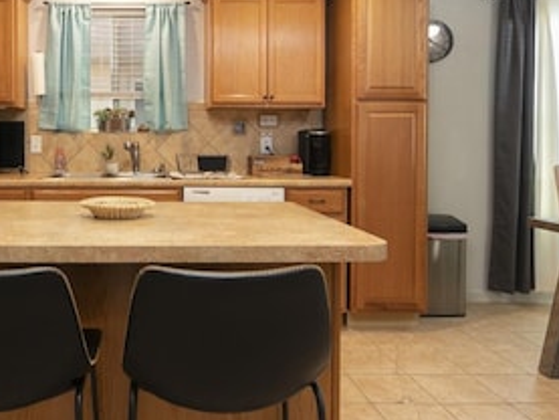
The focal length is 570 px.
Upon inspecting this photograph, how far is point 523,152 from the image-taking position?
15.5 feet

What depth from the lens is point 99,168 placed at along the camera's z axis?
4149 millimetres

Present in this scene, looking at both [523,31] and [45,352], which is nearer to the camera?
[45,352]

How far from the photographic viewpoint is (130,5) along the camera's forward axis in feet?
13.3

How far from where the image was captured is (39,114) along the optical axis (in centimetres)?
401

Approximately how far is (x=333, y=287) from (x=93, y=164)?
113 inches

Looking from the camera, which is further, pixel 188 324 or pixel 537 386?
pixel 537 386

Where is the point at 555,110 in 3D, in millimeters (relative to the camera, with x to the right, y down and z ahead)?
(2023, -799, 4814)

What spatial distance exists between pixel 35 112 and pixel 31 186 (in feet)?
2.88

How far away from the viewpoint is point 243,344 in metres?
1.32

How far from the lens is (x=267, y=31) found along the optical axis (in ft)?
13.2

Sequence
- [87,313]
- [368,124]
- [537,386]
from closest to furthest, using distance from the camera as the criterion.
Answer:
[87,313]
[537,386]
[368,124]

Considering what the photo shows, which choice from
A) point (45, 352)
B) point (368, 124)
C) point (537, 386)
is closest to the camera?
point (45, 352)

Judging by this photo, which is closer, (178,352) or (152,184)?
(178,352)

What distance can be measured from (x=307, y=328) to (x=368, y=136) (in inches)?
109

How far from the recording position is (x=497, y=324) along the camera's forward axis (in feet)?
14.3

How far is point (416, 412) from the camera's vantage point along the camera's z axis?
290cm

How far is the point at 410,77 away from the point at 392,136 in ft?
1.34

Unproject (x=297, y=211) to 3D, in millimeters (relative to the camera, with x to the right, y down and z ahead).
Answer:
(50, -5, 2295)

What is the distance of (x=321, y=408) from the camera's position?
59.9 inches

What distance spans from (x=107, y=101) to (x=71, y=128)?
1.15ft

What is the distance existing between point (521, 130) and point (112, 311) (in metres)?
3.87

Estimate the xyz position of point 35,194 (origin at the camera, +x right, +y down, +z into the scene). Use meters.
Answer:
(-1.59, -0.09, 3.46)
